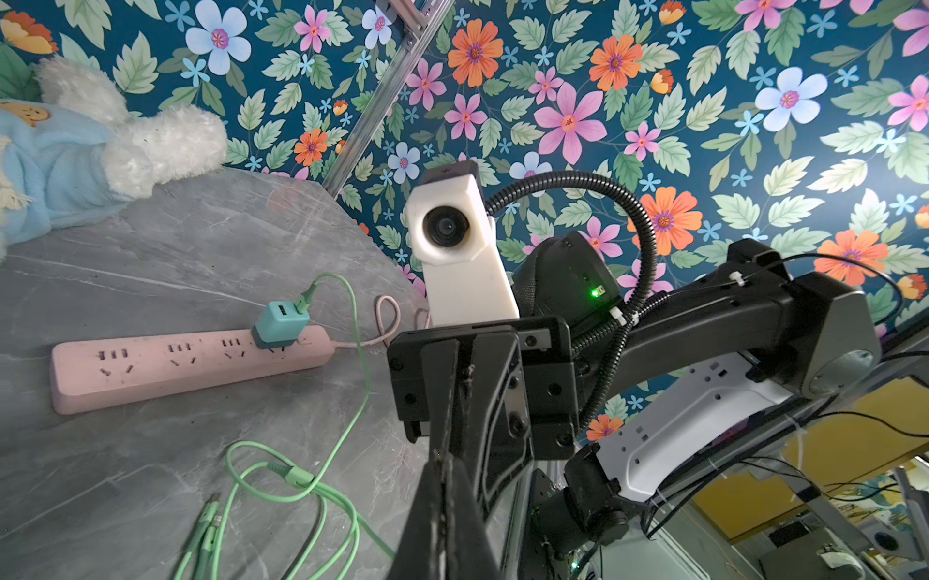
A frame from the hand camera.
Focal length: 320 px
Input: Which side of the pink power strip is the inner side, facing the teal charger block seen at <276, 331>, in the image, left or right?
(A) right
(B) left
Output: A
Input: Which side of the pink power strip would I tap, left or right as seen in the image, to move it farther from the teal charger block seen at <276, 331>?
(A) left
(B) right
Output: B
